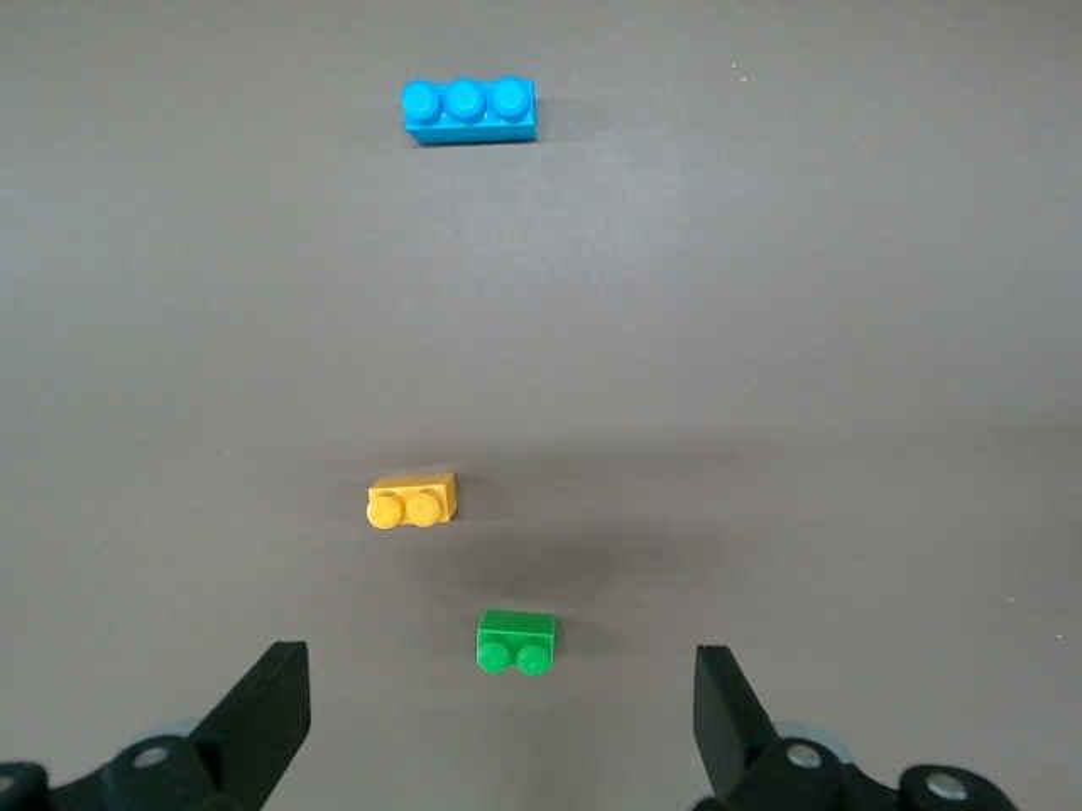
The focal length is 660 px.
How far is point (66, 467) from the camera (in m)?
0.568
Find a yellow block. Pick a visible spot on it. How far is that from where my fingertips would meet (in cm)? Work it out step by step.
Where the fingertips would meet: at (505, 660), depth ≈ 16.4 cm
Yellow block: at (399, 499), depth ≈ 51.7 cm
Forward = object depth - fingertip depth = 51.7 - 16.4 = 35.3 cm
Right of the fingertips ≈ -10.5 cm
Down from the fingertips ≈ 0.6 cm
Total distance = √(forward² + right² + down²) = √(35.3² + (-10.5)² + 0.6²) = 36.8 cm
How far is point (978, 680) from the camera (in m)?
0.569
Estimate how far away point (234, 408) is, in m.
0.553
